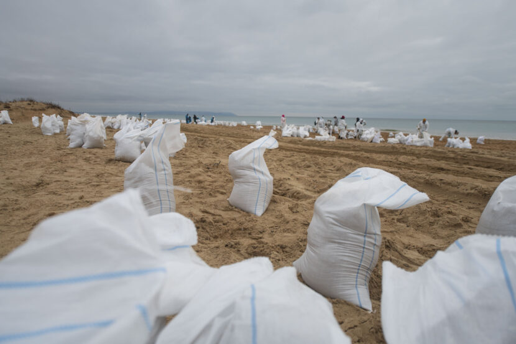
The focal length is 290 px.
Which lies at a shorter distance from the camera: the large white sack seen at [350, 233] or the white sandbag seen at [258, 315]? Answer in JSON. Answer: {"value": "white sandbag"}
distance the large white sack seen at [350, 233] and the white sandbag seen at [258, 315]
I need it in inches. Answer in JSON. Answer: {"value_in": 30.6}
